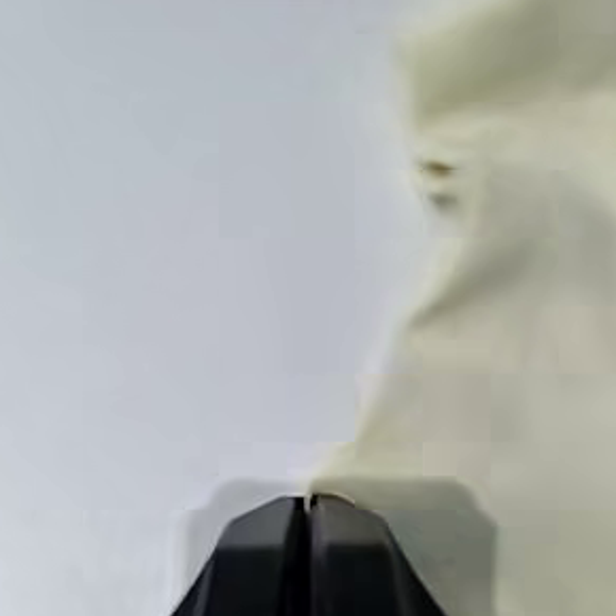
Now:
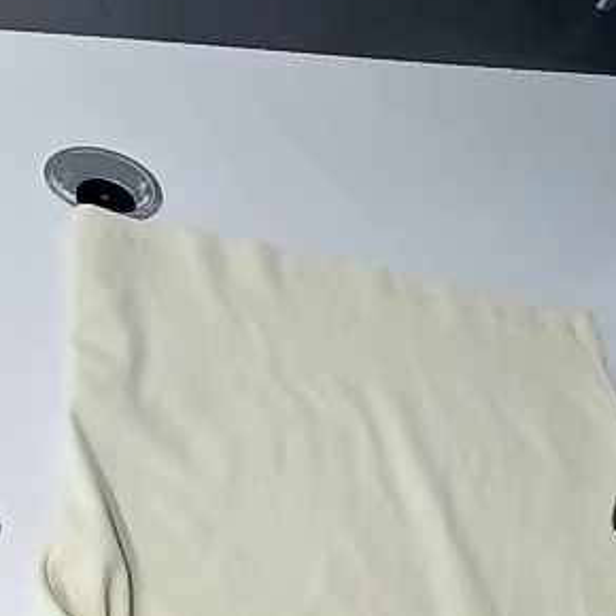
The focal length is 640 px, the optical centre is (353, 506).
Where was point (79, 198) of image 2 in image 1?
out of view
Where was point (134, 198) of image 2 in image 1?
out of view
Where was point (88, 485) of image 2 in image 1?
out of view
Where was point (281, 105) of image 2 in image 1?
out of view
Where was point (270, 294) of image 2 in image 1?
out of view
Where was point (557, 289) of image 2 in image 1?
out of view
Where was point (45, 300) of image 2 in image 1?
out of view
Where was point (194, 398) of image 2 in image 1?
out of view
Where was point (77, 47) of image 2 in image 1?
out of view
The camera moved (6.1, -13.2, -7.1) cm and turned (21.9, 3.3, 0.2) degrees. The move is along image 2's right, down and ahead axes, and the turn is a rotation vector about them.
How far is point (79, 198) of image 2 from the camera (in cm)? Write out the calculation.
Match in image 1: out of view, so can't triangulate
Depth ~ 36.6 cm
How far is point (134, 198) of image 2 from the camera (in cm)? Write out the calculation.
Match in image 1: out of view, so can't triangulate
Depth ~ 38.1 cm
